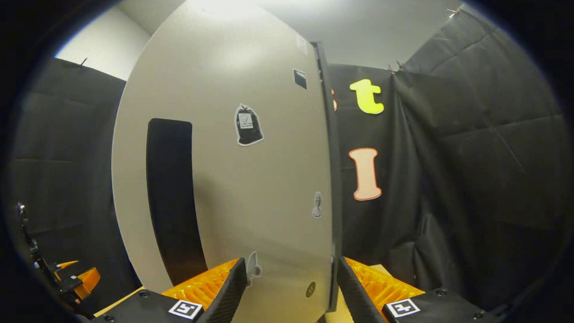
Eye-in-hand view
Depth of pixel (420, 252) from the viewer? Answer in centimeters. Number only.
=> 70.2
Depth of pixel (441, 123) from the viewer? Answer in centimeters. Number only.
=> 60.2
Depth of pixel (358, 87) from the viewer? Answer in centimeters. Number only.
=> 95.0
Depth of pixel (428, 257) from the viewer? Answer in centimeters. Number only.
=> 64.2
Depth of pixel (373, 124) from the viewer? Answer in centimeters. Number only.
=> 91.7
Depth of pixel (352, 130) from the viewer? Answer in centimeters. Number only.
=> 91.0
